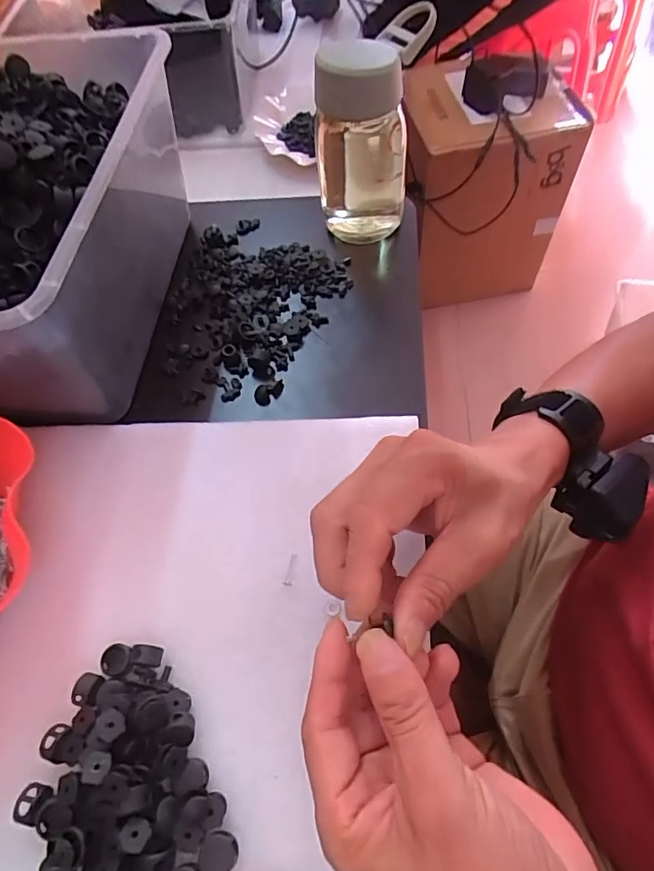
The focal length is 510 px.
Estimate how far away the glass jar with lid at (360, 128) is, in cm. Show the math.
Endpoints: (359, 38), (363, 244)
True size ≈ 16.6 cm
Size in pixels = √((363 - 359)² + (244 - 38)²) = 206 px
Depth = focal length · true size / size in pixels = 510 · 16.6 / 206 = 41.1 cm
